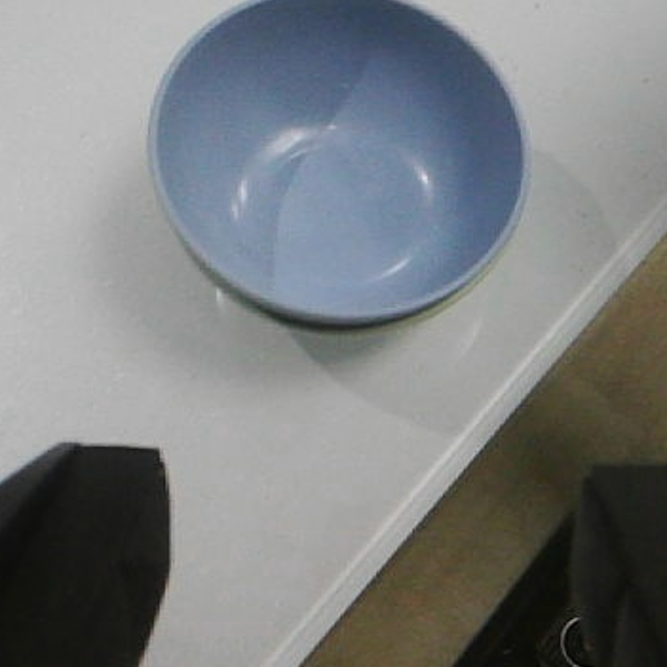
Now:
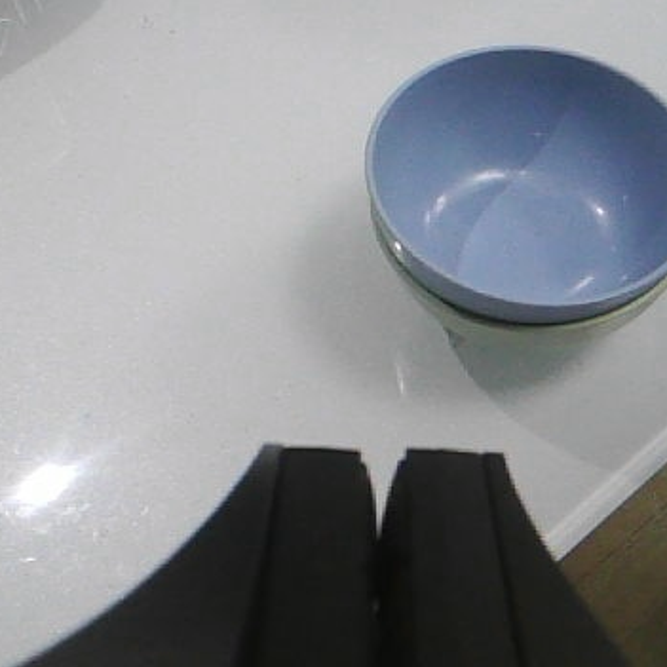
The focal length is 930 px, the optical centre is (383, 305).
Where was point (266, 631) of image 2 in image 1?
on the gripper
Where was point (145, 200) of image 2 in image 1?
out of view
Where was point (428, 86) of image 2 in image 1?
[213, 46]
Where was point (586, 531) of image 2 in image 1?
[432, 506]
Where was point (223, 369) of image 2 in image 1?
[30, 380]
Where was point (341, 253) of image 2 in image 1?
[144, 226]
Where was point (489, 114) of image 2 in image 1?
[289, 61]
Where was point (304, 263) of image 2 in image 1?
[105, 242]
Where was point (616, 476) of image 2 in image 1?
[458, 445]
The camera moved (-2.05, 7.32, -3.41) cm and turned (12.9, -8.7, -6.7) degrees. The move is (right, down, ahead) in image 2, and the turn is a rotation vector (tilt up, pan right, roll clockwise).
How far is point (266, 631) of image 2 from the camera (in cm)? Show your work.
Match in image 1: it moves with the camera, so can't triangulate
Depth: about 8.1 cm
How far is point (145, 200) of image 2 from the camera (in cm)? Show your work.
Match in image 1: out of view, so can't triangulate
Depth: about 46.4 cm
